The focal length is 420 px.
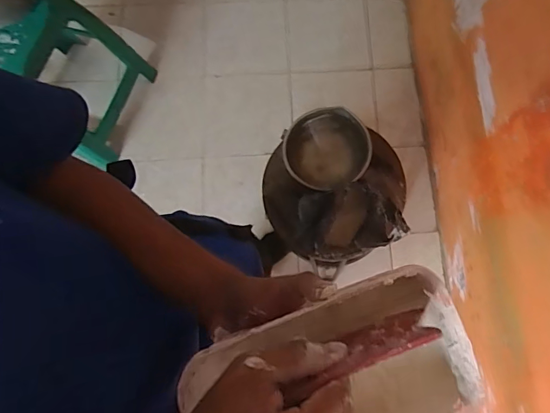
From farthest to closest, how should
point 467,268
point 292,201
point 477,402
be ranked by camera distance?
point 467,268
point 292,201
point 477,402

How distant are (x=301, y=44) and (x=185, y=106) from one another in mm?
452

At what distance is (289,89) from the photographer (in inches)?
54.33

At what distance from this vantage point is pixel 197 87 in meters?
1.437

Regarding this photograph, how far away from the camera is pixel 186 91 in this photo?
144.5 centimetres

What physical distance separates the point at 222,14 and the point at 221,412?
1480mm

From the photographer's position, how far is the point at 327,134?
34.81 inches

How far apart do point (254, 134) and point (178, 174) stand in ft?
0.903

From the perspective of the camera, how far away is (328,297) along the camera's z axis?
0.281 metres

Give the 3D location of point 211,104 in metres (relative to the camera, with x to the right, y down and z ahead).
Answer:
(-0.208, -0.350, 1.429)

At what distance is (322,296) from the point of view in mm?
282

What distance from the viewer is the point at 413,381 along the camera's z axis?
317 millimetres

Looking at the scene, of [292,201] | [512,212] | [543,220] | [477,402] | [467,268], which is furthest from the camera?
[467,268]

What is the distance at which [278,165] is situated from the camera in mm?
904

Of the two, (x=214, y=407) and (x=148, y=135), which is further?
(x=148, y=135)

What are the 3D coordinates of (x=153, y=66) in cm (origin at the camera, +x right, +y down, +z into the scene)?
(-40.9, -48.5, 147.3)

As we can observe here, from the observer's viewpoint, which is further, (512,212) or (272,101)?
(272,101)

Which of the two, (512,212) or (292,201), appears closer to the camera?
(512,212)

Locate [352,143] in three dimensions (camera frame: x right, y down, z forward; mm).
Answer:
(166, -136, 860)

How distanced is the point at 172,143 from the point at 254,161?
0.284 meters

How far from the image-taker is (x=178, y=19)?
1.495 m

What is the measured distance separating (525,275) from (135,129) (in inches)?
48.56

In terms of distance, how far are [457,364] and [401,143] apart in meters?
1.174
